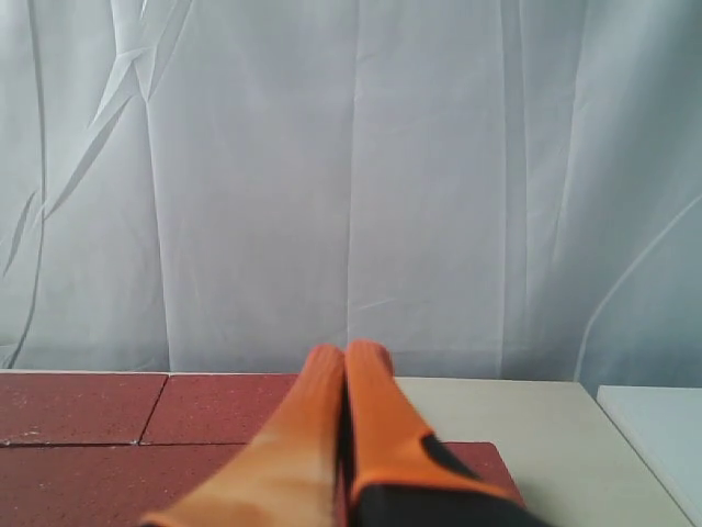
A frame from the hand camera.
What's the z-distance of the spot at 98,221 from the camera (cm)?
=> The spot at 98,221 lies at roughly 69 centimeters from the camera.
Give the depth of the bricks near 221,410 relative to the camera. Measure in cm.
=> The range from the camera to the bricks near 221,410 is 57 centimeters.
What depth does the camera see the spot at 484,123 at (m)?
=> In camera coordinates, the spot at 484,123 has a depth of 0.67 meters.
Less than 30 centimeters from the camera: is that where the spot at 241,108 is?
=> No.
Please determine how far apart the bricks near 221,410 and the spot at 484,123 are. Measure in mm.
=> Straight-line distance, the bricks near 221,410 to the spot at 484,123: 452 millimeters.
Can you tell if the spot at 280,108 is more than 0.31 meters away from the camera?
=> Yes.
